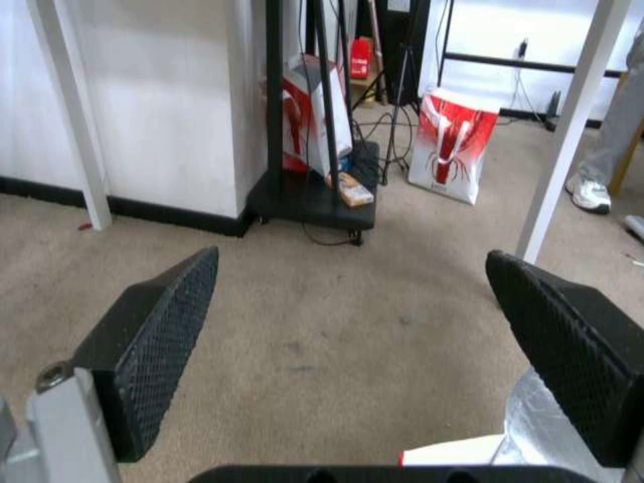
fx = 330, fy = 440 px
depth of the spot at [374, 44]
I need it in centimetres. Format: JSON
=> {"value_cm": 251.6}
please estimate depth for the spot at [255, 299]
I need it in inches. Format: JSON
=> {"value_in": 32.7}
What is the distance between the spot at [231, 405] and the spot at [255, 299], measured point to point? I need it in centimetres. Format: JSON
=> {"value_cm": 25.2}
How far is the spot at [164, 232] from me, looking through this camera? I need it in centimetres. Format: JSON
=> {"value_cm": 102.1}
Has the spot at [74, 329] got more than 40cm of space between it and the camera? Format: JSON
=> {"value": true}
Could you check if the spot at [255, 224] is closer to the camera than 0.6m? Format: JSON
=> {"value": false}
